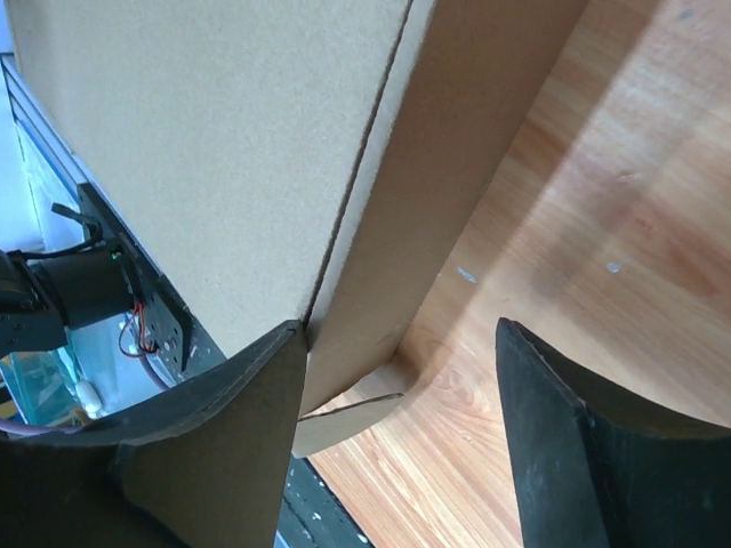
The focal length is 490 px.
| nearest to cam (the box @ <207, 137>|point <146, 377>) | box @ <207, 137> |
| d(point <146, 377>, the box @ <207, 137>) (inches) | 18 |
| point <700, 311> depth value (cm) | 12 |
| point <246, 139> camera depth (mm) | 147 |
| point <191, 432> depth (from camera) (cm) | 7 |
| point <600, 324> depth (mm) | 144 |
